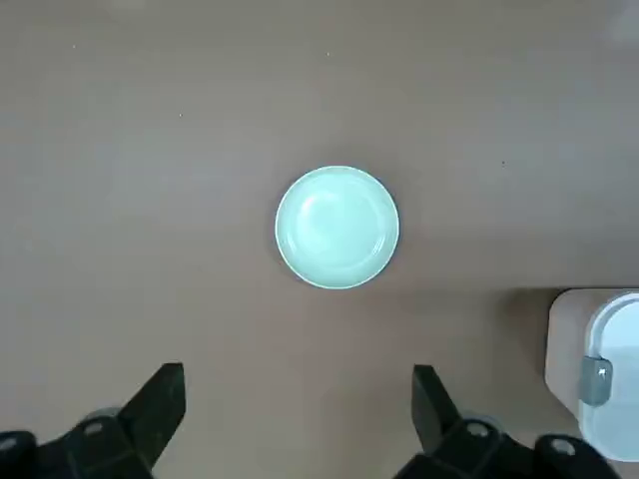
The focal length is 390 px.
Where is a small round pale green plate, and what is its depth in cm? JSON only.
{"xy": [337, 219], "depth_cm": 63.6}
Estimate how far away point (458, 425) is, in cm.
9.9
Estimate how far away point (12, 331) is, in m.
0.663
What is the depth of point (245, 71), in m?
0.623
